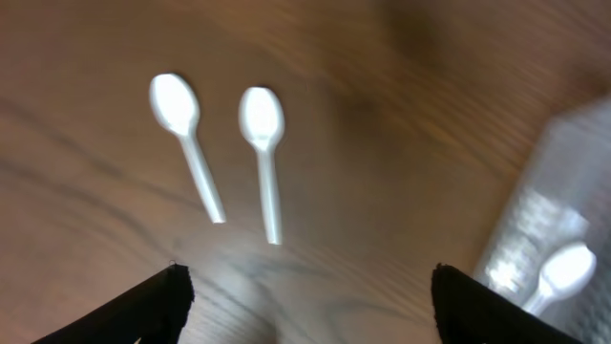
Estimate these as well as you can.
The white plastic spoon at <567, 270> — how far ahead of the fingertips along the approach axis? 18.8 centimetres
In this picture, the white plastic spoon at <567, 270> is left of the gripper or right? Right
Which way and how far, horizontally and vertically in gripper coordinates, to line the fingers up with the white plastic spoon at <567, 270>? 28.9 centimetres right; 17.6 centimetres down
